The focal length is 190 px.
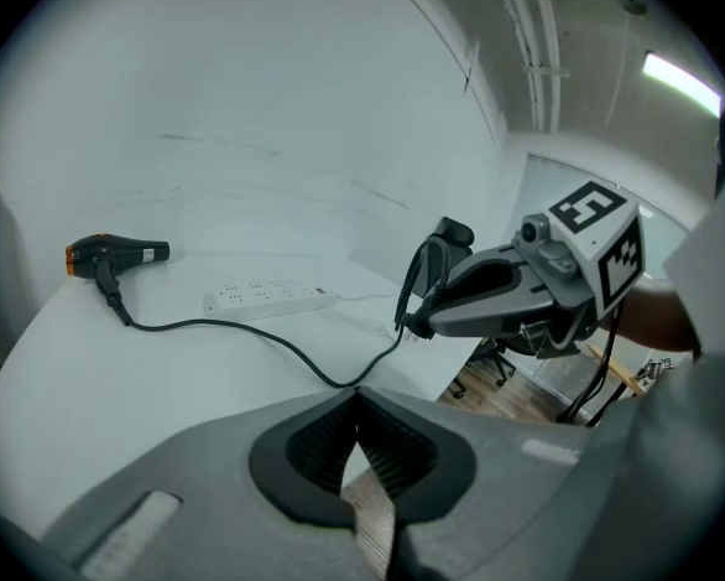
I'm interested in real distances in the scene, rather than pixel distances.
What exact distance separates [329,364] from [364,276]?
1.376 feet

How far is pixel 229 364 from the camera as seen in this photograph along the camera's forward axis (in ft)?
0.593

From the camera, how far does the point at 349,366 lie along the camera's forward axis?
0.241m

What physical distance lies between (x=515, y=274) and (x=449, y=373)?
0.677ft

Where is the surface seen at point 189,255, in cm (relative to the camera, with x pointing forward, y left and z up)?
(39.2, 46.3, 9.7)

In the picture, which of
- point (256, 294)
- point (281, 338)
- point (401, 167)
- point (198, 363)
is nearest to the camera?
point (198, 363)

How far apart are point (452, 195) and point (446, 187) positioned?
0.133 metres

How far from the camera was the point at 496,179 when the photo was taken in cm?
176.7

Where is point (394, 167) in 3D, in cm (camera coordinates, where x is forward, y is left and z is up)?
(76.6, -14.4, 56.2)

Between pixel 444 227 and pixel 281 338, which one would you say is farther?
pixel 444 227

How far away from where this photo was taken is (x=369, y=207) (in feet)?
2.560

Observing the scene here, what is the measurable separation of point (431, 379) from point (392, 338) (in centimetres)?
10.2

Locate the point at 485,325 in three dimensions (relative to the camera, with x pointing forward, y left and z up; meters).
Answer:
(0.129, -0.096, -0.027)

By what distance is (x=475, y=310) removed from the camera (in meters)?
0.134

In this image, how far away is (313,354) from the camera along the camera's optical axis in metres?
0.242

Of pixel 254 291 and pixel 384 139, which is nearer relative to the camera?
pixel 254 291

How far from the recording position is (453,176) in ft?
3.686

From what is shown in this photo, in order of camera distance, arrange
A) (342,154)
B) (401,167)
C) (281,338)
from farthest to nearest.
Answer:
1. (401,167)
2. (342,154)
3. (281,338)

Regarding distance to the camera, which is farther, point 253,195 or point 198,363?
point 253,195

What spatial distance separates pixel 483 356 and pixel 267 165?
4.887 feet

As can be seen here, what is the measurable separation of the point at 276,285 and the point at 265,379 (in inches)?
7.67

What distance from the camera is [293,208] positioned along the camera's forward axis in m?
0.570

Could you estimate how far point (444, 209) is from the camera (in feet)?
4.009
